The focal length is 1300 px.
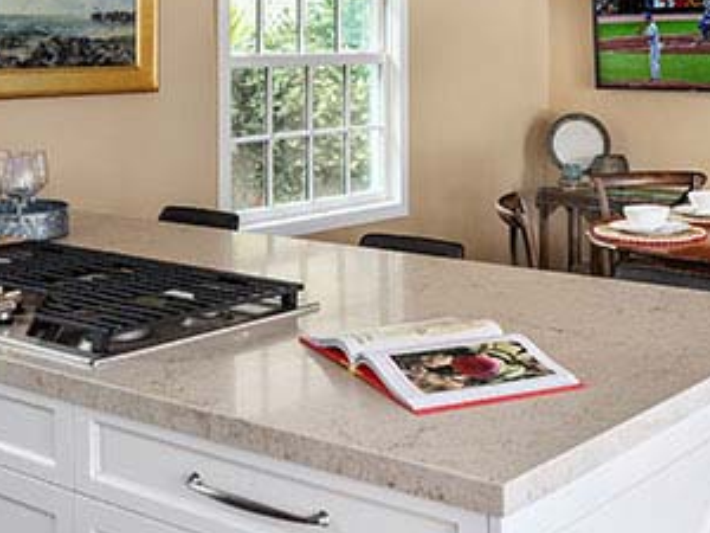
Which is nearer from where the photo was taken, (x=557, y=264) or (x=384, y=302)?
(x=384, y=302)

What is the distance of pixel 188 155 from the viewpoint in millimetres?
4995

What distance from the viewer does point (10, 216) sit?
10.8ft

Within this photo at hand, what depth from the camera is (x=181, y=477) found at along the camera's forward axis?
1918mm

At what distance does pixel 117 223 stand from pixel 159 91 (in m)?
1.26

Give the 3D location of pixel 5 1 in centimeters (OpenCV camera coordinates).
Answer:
(-114, -87, 431)

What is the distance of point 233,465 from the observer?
6.01 ft

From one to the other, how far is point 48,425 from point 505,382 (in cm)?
76

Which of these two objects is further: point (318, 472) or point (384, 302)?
point (384, 302)

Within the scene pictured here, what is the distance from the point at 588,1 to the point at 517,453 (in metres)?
5.36

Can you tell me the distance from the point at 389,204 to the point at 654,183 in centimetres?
120

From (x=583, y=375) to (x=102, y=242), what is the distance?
5.59 feet

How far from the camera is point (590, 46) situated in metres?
6.66

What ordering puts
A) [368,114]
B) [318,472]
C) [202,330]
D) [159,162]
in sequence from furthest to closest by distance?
[368,114]
[159,162]
[202,330]
[318,472]

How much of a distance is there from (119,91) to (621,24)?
2.85 m

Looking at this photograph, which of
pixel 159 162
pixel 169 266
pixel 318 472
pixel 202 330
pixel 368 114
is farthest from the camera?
pixel 368 114

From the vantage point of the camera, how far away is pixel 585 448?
162 cm

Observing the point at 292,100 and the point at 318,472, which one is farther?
the point at 292,100

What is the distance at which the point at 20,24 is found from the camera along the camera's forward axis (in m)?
4.36

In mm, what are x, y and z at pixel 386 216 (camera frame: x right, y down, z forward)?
(145, -225, 5858)

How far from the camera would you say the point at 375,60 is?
5848 millimetres

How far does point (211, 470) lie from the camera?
1.86 meters

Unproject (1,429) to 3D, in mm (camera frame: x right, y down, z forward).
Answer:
(-585, 269, 2235)
